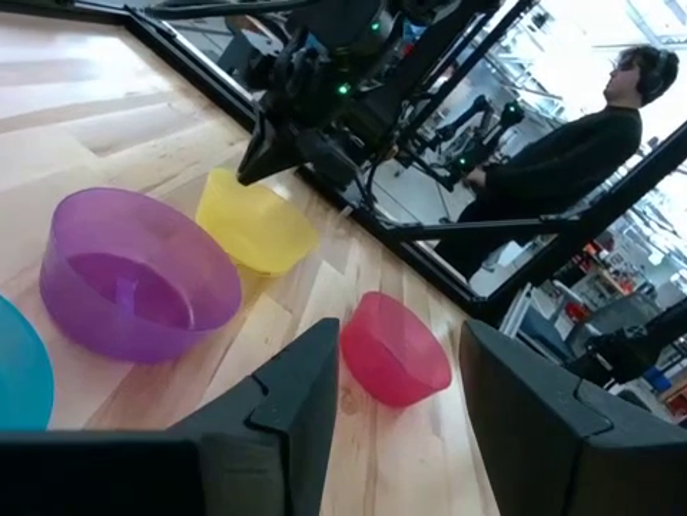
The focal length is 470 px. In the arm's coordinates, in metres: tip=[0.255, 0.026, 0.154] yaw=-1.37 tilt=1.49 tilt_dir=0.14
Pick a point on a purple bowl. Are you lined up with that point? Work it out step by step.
Purple bowl: at (140, 285)
Going straight down, the gripper lands: below the image
Gap right in the image: about -0.071 m
Gap up in the image: about 0.190 m
Image right, in the arm's axes = (cos(yaw), sin(yaw)) = (cos(-1.37), sin(-1.37)) = (0.199, -0.980)
Image up, in the arm's axes = (-sin(yaw), cos(yaw)) = (0.980, 0.199)
Move = gap right * image right + gap up * image up = -0.071 * (0.199, -0.980) + 0.190 * (0.980, 0.199) = (0.172, 0.107) m
Target = tip + move = (0.255, 0.026) + (0.172, 0.107) = (0.427, 0.133) m
Length of the move = sqrt(0.172^2 + 0.107^2) = 0.203 m
Lined up (within 0.02 m)? 0.203 >= 0.02, so no
